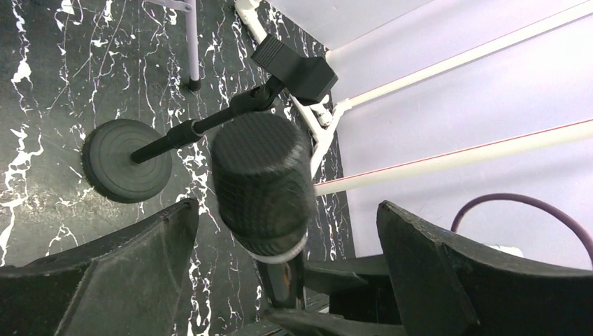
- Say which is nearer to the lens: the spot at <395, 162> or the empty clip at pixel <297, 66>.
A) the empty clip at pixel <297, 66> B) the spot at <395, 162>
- A)
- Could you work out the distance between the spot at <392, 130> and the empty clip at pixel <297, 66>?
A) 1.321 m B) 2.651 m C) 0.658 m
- C)
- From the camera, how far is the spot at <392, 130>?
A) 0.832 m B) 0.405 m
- A)
